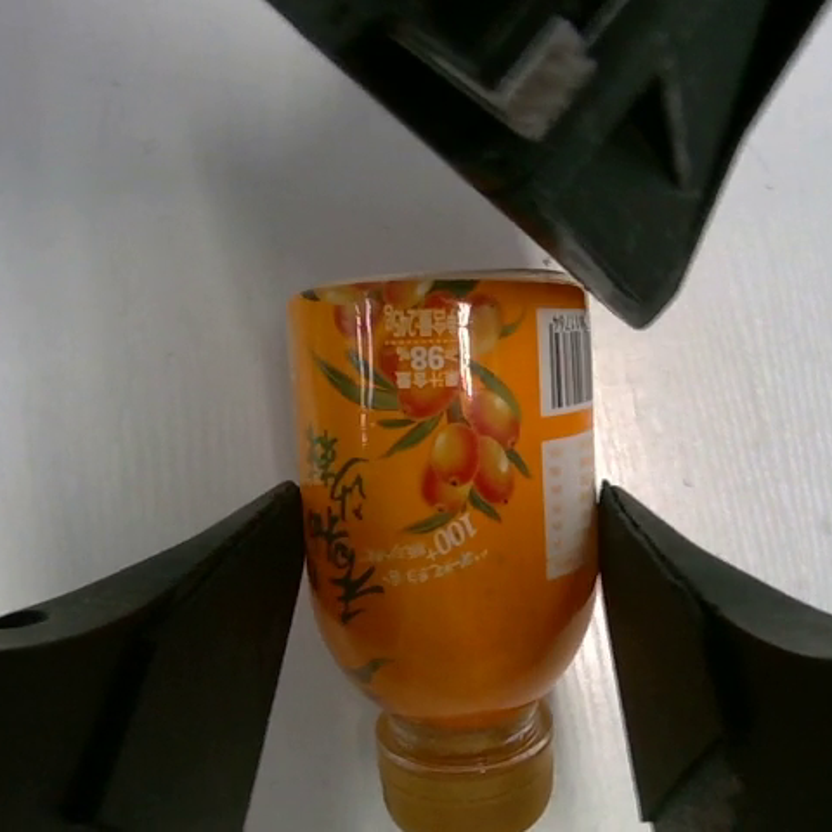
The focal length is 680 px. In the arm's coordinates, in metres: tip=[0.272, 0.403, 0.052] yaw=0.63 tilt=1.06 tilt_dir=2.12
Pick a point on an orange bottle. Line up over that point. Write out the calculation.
Orange bottle: pixel (448, 472)
Going straight down, the gripper lands at: (451, 501)
Gap right in the image ~ -0.004 m
Gap up in the image ~ 0.003 m
Image right, in the arm's axes = (cos(yaw), sin(yaw)) = (cos(0.63), sin(0.63)) = (0.808, 0.589)
Image up, in the arm's axes = (-sin(yaw), cos(yaw)) = (-0.589, 0.808)
Move = gap right * image right + gap up * image up = -0.004 * (0.808, 0.589) + 0.003 * (-0.589, 0.808) = (-0.005, 0.000) m
New position = tip + move = (0.272, 0.403) + (-0.005, 0.000) = (0.267, 0.403) m
Length of the move = sqrt((-0.005)**2 + 0.000**2) = 0.005 m
Already lined up (within 0.02 m)? 0.005 < 0.02, so yes
